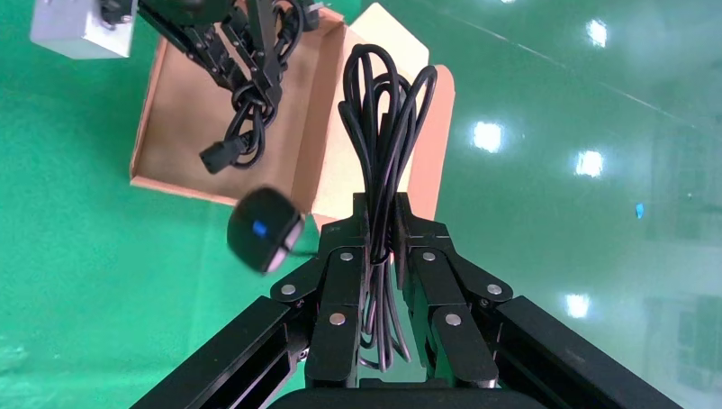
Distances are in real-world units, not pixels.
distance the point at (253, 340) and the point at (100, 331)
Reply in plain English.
Straight-line distance, the point at (253, 340) to the point at (100, 331): 0.387 m.

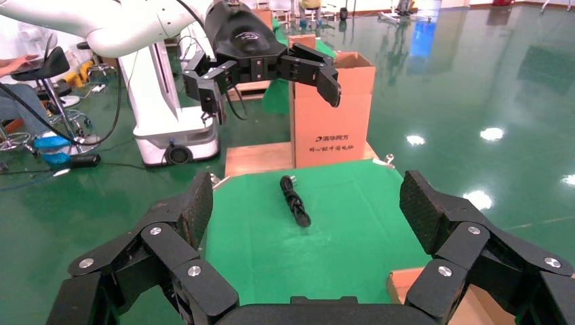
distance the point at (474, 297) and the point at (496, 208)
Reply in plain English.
Straight-line distance, the point at (474, 297) to the point at (496, 208): 1.340 m.

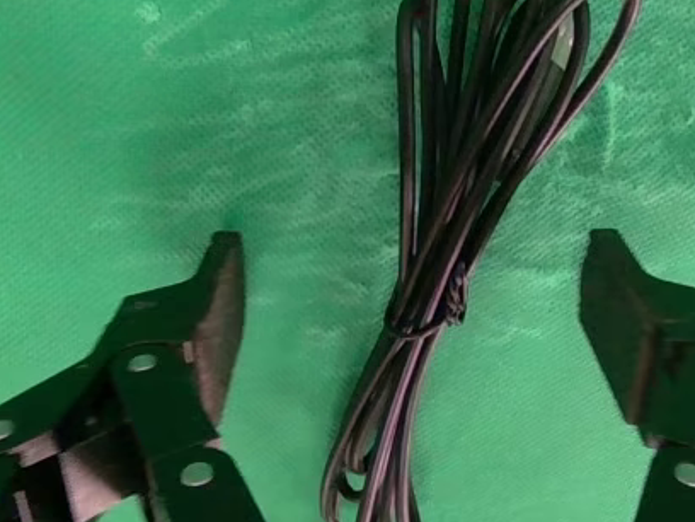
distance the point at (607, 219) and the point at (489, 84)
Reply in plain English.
Straight-line distance, the point at (607, 219) to the point at (489, 84): 0.049 m.

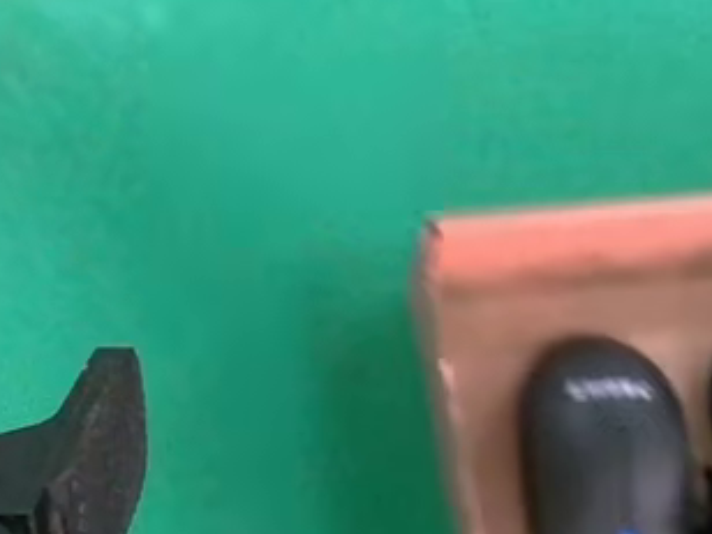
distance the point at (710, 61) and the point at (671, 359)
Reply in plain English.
Straight-line distance, the point at (710, 61) to the point at (671, 359): 0.174 m.

